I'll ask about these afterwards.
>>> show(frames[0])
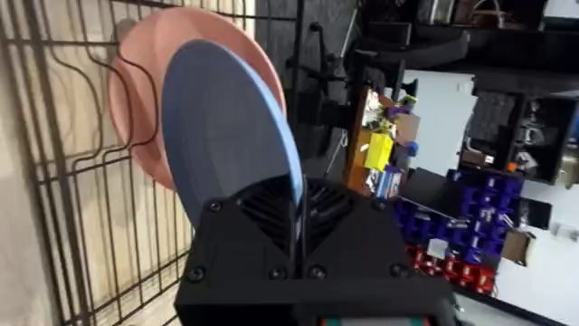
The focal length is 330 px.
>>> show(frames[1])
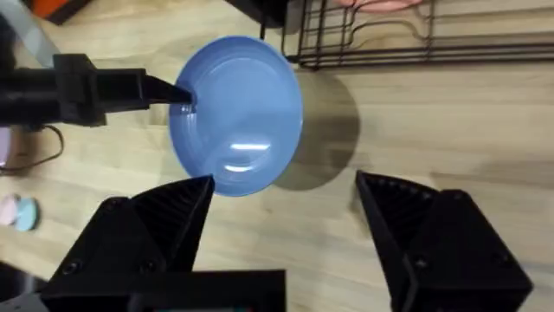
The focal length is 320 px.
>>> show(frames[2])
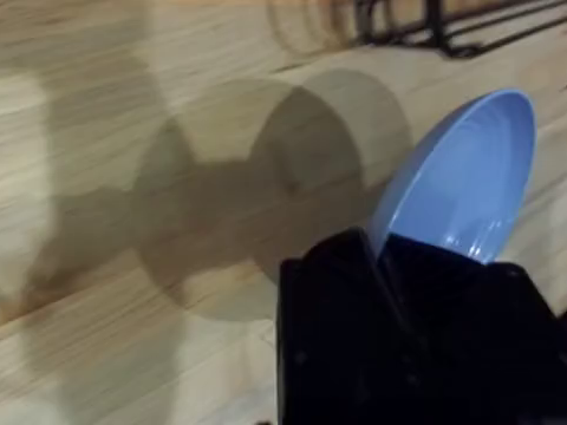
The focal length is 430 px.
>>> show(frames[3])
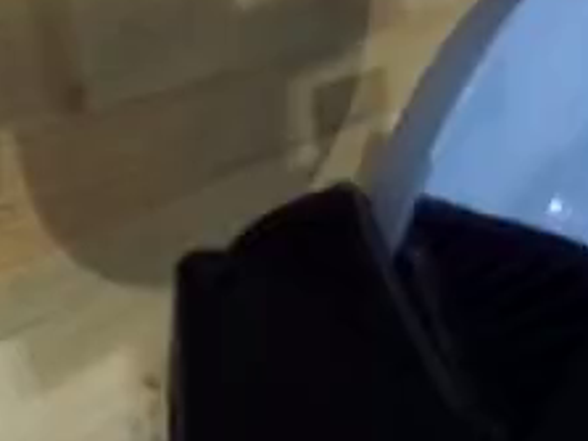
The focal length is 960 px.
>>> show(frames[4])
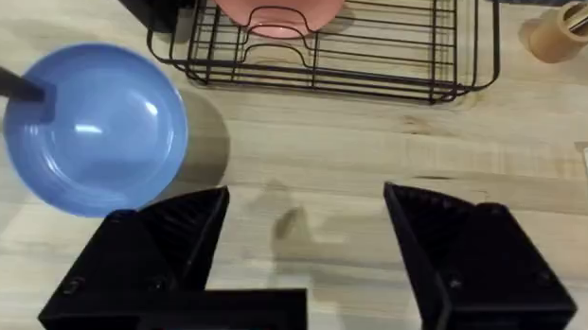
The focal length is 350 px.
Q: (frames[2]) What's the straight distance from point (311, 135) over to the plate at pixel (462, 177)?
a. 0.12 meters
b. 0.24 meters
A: a
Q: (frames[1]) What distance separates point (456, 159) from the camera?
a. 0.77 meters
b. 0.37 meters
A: b
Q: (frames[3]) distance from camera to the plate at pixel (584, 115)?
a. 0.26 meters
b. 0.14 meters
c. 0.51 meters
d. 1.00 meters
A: a
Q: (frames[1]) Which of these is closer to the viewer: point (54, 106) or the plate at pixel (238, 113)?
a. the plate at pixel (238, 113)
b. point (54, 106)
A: b
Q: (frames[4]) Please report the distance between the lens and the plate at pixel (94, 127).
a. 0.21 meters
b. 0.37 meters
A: b
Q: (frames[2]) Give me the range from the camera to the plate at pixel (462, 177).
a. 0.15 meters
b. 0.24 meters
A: b
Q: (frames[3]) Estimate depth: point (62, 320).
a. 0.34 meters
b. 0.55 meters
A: a
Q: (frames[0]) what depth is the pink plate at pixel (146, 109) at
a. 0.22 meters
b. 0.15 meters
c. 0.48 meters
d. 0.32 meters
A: d
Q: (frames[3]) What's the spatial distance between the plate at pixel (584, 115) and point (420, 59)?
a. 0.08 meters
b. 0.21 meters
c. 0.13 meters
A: b
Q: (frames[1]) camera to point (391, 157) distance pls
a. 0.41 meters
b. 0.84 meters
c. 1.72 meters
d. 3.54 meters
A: a
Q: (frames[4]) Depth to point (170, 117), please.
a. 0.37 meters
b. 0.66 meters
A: a
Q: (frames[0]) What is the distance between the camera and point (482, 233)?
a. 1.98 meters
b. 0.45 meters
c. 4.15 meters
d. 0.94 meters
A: c
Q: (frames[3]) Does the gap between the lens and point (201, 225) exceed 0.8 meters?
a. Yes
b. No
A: b
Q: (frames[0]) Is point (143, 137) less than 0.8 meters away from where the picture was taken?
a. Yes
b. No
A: a
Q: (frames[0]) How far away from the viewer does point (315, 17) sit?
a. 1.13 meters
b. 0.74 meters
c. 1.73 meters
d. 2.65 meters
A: d
